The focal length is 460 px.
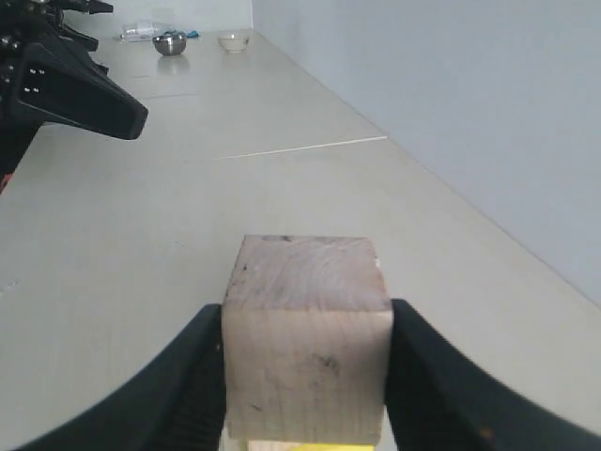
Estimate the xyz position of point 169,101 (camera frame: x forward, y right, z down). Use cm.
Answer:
(115.4, -32.2, -26.7)

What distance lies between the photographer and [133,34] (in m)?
1.784

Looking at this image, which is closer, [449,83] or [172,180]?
[449,83]

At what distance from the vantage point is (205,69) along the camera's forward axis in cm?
139.6

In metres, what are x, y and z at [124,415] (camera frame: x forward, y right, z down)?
(0.072, -0.027, 0.032)

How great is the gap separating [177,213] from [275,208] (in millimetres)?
147

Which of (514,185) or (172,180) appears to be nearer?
(514,185)

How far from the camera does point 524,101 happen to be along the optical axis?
56.1 centimetres

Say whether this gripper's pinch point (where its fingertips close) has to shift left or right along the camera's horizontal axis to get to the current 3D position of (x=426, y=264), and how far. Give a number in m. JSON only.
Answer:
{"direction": "right", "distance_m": 0.155}

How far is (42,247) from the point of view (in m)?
0.629

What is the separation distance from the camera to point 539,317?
0.488m

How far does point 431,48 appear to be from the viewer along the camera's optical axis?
28.56 inches

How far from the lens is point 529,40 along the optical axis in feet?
1.757

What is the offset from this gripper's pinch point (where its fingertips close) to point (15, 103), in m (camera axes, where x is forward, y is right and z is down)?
(0.163, -0.173, -0.097)

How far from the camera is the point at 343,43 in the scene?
1.047 metres

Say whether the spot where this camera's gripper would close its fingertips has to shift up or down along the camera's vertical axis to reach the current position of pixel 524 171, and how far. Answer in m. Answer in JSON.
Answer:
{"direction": "up", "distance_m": 0.080}

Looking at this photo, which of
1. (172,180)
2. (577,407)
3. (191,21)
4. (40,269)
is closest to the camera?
(577,407)

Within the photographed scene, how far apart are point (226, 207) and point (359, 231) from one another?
207 mm

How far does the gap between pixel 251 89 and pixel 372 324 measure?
1.168m

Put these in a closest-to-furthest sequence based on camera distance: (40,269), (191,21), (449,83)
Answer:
(40,269) < (449,83) < (191,21)

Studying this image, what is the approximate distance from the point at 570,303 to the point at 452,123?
1.029 ft

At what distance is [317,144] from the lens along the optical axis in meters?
0.895

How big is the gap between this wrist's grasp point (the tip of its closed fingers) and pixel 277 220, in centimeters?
54.5

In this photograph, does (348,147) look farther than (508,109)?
Yes

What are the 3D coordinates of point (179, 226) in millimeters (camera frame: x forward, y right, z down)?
(659, -170, 26)

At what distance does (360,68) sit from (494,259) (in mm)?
562

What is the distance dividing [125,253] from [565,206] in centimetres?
54.0
